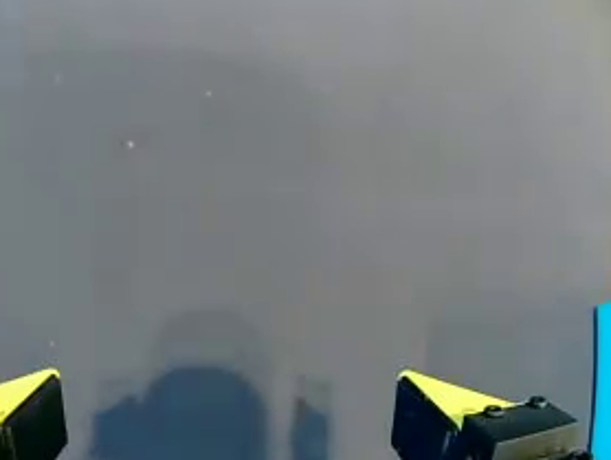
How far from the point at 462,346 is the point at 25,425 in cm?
24.7

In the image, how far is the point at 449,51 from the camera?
1.073 feet

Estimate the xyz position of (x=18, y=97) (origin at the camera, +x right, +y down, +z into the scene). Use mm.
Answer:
(-189, -88, 256)

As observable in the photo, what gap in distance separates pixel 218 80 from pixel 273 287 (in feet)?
0.449

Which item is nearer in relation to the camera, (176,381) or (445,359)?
(176,381)

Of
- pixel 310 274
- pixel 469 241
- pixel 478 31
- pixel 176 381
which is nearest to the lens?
pixel 176 381

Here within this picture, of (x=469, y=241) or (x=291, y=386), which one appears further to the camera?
(x=469, y=241)

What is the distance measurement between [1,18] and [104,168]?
16.5cm

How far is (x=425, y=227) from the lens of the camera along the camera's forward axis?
0.931 ft

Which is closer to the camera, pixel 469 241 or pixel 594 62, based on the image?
pixel 469 241

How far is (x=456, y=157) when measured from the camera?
0.301 metres

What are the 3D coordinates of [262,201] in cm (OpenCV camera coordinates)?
(-2.5, -1.7, 26.9)

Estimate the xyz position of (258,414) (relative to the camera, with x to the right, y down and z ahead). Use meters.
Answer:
(-0.023, 0.101, 0.237)

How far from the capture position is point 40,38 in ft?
0.887

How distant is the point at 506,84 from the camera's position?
330mm

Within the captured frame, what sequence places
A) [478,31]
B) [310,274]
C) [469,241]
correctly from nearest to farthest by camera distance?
[310,274] < [469,241] < [478,31]

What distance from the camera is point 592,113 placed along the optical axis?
345 mm

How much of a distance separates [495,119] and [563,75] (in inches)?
4.27

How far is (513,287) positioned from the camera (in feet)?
0.936

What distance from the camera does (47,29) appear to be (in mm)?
273

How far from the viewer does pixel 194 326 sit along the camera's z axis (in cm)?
24.3

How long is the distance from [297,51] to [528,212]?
7.73 inches

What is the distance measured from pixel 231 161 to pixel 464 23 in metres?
0.230
